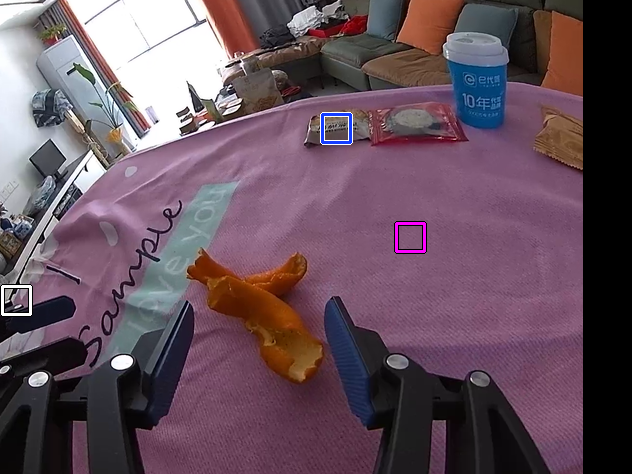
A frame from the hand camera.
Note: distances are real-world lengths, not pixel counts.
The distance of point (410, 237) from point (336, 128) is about five inches.
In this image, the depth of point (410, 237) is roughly six inches.
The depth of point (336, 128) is ten inches.
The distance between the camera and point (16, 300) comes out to ten inches.
